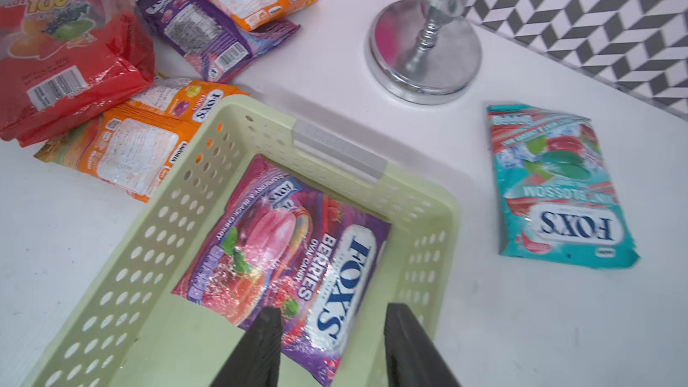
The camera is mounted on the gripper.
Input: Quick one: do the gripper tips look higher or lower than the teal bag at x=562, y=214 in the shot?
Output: Lower
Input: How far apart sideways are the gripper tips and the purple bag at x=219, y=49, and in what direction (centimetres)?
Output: 11.8 cm to the left
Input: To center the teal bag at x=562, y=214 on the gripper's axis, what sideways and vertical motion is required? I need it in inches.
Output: 9.9 in to the right, 3.7 in down
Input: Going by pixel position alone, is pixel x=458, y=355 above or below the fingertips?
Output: Below
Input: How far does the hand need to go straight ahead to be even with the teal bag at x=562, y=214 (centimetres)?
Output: Approx. 17.2 cm
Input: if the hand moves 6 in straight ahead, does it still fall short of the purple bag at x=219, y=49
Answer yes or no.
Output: Yes
